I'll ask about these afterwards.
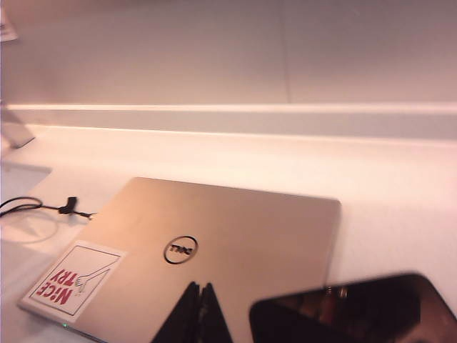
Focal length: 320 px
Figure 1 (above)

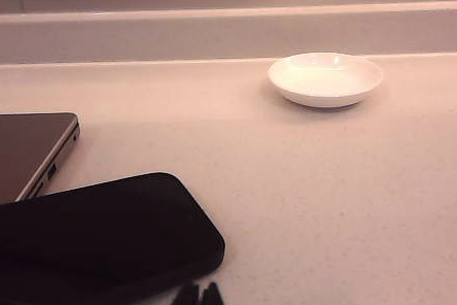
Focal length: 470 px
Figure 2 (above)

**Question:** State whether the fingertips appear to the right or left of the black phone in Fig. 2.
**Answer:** right

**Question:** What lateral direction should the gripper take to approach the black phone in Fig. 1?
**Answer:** right

